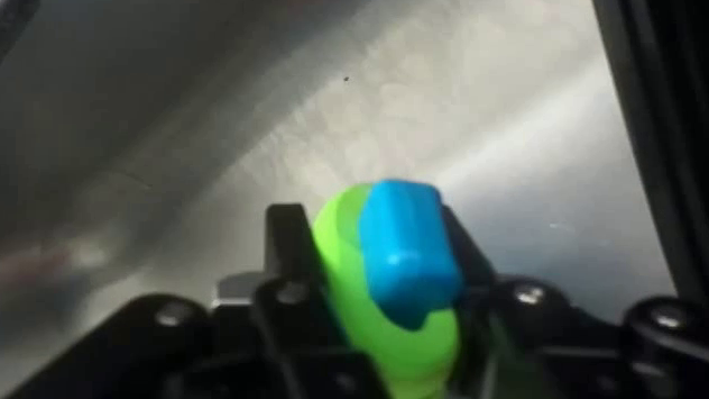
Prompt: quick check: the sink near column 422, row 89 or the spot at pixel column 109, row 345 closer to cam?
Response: It looks like the spot at pixel column 109, row 345 is nearer.

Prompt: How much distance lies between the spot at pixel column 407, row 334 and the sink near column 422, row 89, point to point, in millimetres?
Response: Looks like 142 millimetres.

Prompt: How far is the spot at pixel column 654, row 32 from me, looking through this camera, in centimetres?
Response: I'd estimate 19.1 centimetres.

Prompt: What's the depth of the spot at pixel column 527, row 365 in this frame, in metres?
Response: Looks like 0.113 metres.

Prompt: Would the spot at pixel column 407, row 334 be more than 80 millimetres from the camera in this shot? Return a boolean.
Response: true

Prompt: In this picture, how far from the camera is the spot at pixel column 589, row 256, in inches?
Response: Depth: 9.9 inches.

